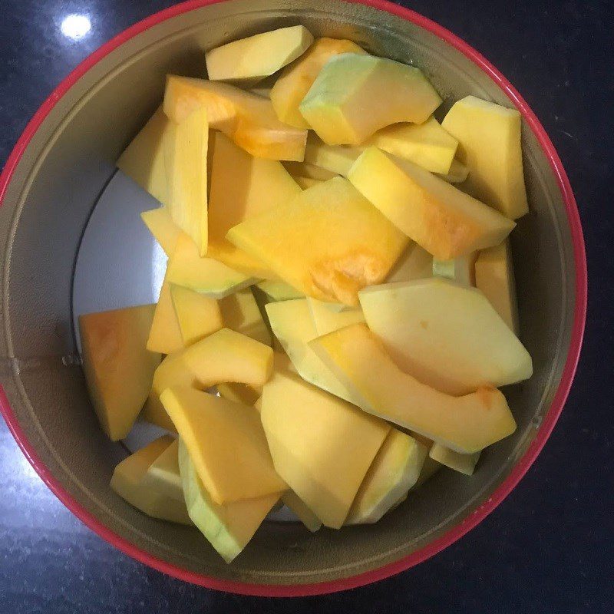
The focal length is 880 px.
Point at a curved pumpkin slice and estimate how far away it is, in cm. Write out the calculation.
Position in the image: (412, 394)
Endpoints: (311, 342), (503, 437)
Size in pixels = sqrt((503 - 311)^2 + (437 - 342)^2) = 214 px
True size: about 8.0 cm
Distance = focal length * true size / size in pixels = 880 * 8.0 / 214 = 32.9 cm
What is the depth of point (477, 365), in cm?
33.8
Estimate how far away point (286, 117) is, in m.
0.35
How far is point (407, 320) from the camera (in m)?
0.33
